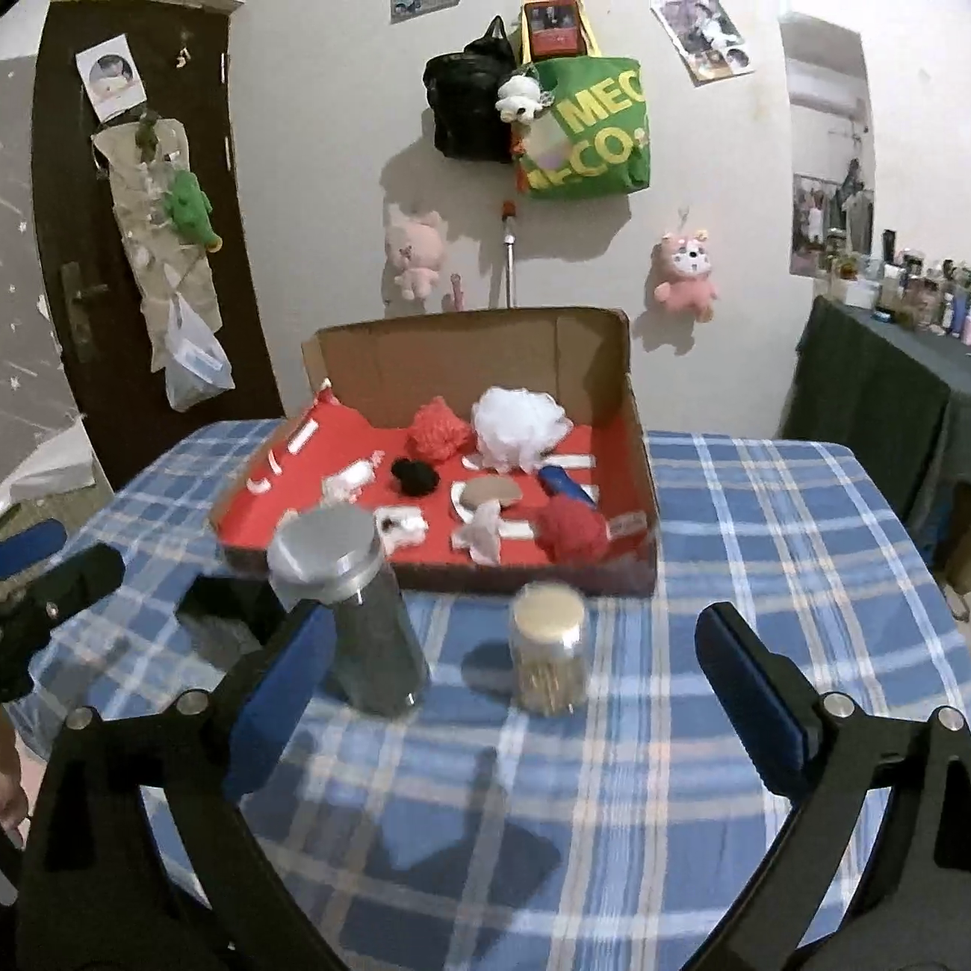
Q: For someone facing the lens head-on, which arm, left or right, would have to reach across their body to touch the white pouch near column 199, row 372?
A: Left.
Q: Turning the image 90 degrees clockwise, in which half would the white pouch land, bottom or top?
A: Top.
